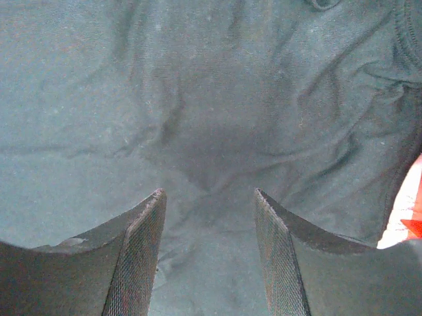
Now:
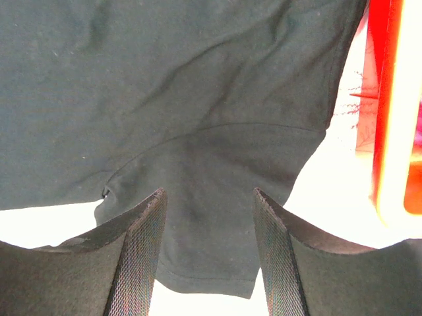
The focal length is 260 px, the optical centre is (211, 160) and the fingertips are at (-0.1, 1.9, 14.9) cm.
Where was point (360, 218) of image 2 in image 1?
out of view
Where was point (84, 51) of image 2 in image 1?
[153, 145]
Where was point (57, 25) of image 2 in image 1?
[132, 118]
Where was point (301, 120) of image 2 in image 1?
[354, 230]
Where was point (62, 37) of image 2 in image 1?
[134, 128]
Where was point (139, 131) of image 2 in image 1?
[194, 220]
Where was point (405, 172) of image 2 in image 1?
out of view
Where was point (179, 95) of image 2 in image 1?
[238, 194]
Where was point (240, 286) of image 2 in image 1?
out of view
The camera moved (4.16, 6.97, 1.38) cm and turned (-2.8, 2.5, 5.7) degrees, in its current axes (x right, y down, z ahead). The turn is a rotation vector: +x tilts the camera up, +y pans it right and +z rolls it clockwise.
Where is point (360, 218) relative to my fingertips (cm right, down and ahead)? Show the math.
Match in image 1: out of view, so can't triangulate
Depth ≈ 22.6 cm
Right of the camera ≈ 13.1 cm
Down from the camera ≈ 5.1 cm
Offset = (right, down, depth) - fingertips = (13.1, 5.1, 22.6) - (-0.1, 1.9, 14.9) = (13.2, 3.2, 7.7) cm
Would the fingertips close on that exact spot? no
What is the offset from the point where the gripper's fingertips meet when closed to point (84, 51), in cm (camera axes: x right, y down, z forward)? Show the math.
Match in image 1: (153, 145)
Lens distortion: small
Corrected for the turn = (153, 145) rotated by (2.8, -2.5, -5.7) degrees = (139, 138)
Parallax in y = 138 - 51 = 87 px
Pixels from centre = 138 - 160 = -22 px
Depth = (focal length · move down - pixels from centre · move ahead) / parallax = (260 · 6.97 - (-22) · 1.38) / 87 = (1812.2 - (-30.36)) / 87 = 1842.56 / 87 = 21.2 cm
Right of the camera ≈ -10.5 cm
Down from the camera ≈ -9.0 cm
Offset = (right, down, depth) - fingertips = (-10.5, -9.0, 21.2) - (-0.1, 1.9, 14.9) = (-10.4, -10.9, 6.3) cm
Would the fingertips close on that exact spot? no
